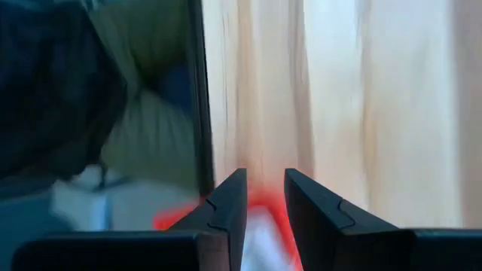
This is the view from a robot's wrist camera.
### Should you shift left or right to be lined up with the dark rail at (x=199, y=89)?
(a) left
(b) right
(a) left

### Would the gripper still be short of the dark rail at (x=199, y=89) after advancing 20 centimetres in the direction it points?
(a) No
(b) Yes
(a) No

